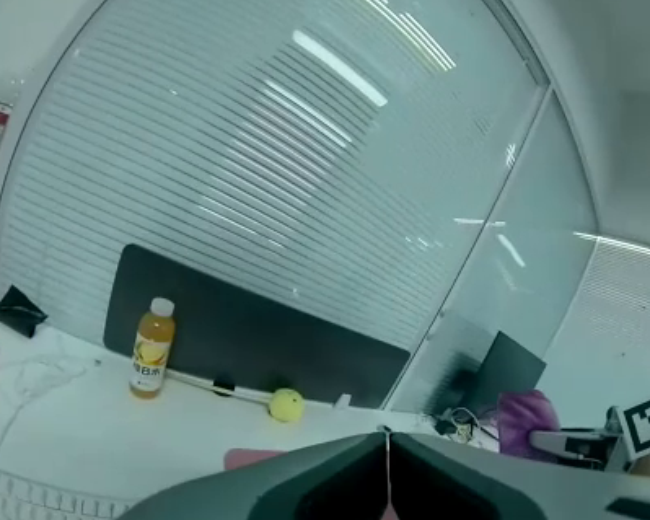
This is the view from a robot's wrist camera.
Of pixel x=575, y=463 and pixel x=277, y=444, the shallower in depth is pixel x=575, y=463.
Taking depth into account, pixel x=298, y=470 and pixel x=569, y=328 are 2.06 meters apart.
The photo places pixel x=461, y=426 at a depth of 0.77 meters.
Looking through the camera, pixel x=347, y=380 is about 0.65 meters away.
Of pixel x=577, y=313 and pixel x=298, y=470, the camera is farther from pixel x=577, y=313.
